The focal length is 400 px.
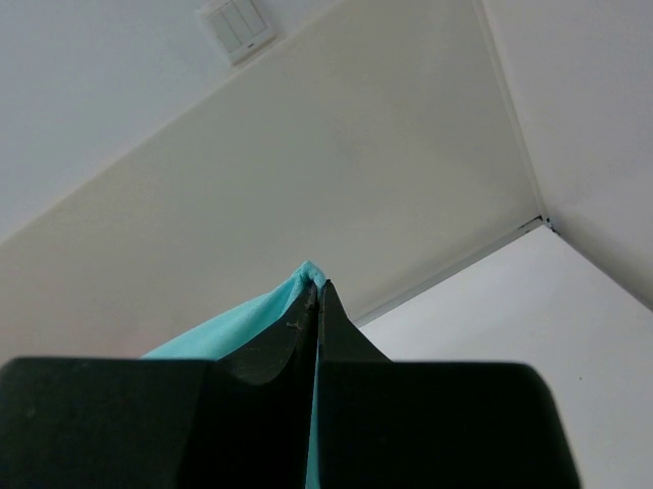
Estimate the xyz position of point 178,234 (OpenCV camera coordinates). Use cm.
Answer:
(-28.0, -1.2, 70.9)

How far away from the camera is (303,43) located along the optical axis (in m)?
0.59

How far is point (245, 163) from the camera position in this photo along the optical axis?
26.14 inches

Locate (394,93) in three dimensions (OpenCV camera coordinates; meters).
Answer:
(0.095, -0.240, 0.645)

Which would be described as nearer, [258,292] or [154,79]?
[154,79]

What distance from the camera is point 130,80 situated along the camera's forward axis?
0.60 m

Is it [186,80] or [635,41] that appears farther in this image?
[186,80]

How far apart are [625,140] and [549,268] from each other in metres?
0.31

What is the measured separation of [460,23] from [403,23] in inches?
3.55

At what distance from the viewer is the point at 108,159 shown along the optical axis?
2.149 ft

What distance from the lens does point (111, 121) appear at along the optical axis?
2.062 feet

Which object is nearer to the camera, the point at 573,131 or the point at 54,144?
the point at 573,131

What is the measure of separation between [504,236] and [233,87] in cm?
60.9

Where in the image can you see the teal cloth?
(240,321)

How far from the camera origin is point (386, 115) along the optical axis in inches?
26.04

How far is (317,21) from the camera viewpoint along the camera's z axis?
0.58 m

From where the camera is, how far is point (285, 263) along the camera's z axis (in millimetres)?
783

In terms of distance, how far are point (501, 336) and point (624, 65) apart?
1.437ft
